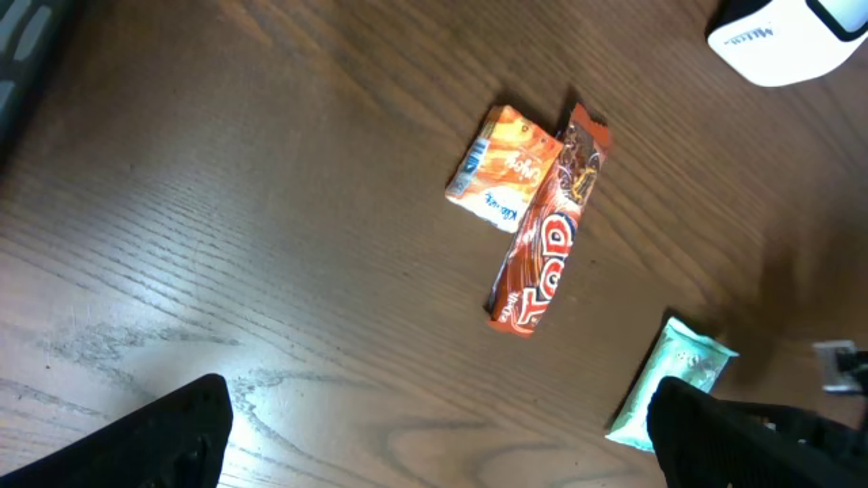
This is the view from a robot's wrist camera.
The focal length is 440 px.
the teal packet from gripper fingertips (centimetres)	43
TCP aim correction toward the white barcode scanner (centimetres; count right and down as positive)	[25, -7]
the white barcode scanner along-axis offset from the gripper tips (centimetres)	28
